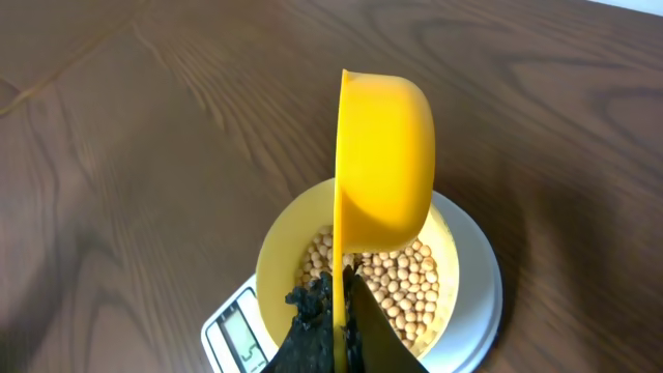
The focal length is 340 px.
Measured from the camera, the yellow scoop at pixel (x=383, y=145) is 9.8 cm away.
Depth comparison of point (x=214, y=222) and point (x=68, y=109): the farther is point (x=68, y=109).
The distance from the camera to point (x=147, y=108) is 50.8 cm.
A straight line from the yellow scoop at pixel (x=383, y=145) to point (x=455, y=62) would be 29.9 cm long.
